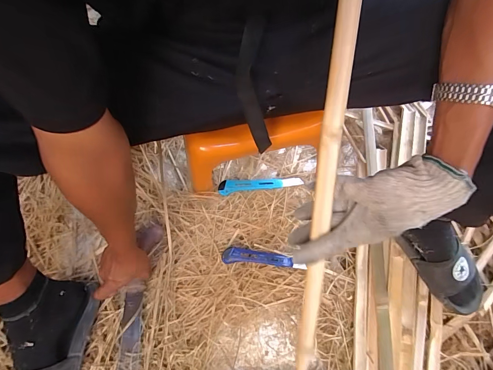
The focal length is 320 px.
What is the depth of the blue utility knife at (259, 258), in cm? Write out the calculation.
Edges: (221, 258), (305, 264)
True size parallel to the image plane: about 16.9 cm
Apparent size = sqrt((305 - 221)^2 + (264 - 258)^2) = 84 px
Distance = focal length * true size / apparent size = 320 * 16.9 / 84 = 64.4 cm
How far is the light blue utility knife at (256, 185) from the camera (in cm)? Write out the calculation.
Edges: (217, 189), (300, 177)
True size parallel to the image plane: about 18.3 cm
Apparent size = sqrt((300 - 217)^2 + (189 - 177)^2) = 84 px
Distance = focal length * true size / apparent size = 320 * 18.3 / 84 = 69.7 cm
